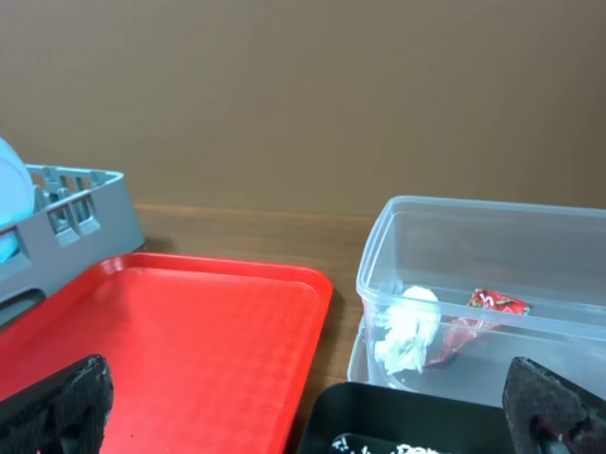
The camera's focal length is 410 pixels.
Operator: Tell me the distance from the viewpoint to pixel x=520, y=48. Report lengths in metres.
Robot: 0.489 metres.
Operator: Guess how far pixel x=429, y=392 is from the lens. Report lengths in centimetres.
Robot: 30.5 centimetres.
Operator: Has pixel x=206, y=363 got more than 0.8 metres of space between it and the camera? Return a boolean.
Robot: False
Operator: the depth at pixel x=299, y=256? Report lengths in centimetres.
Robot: 52.5 centimetres.
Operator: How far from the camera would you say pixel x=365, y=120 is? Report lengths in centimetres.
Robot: 57.1 centimetres.
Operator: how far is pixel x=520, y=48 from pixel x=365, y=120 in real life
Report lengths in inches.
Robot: 8.1 inches.
